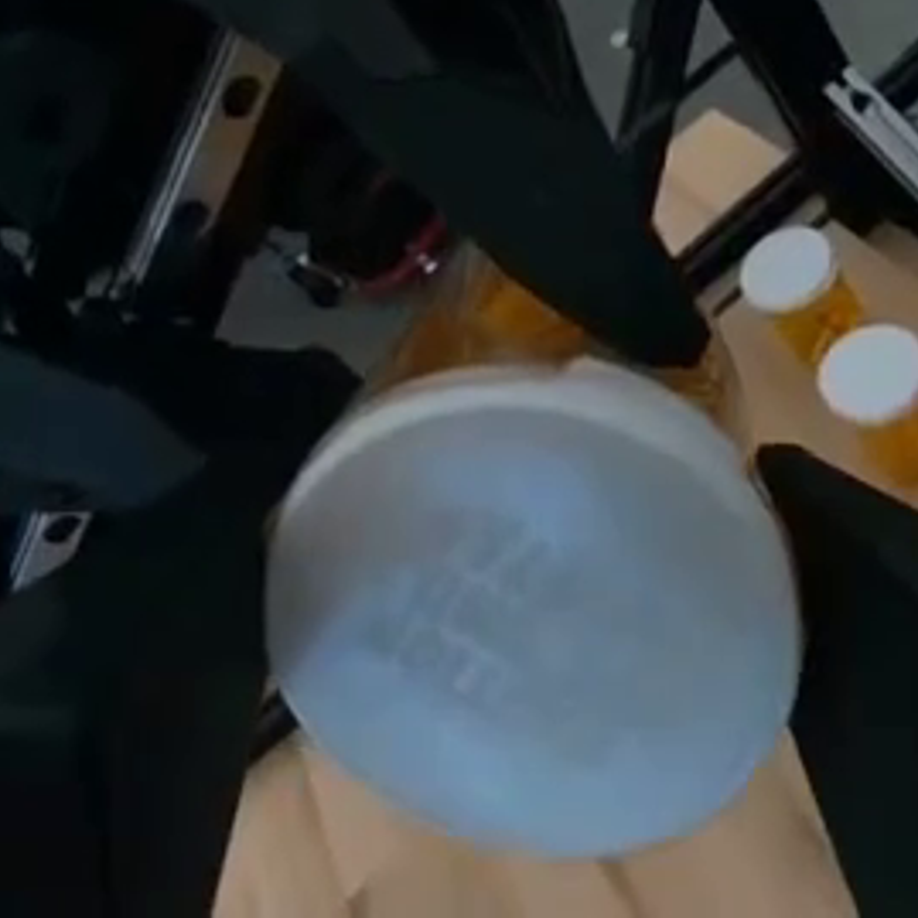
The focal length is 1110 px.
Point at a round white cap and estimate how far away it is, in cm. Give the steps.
Location: (537, 646)
Endpoints: (534, 370), (534, 851)
Size in pixels = 851 - 370 = 481 px
True size ~ 4.2 cm
Distance = focal length * true size / size in pixels = 1110 * 4.2 / 481 = 9.7 cm
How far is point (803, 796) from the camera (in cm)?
48.8
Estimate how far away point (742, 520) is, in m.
0.088
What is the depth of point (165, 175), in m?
0.163
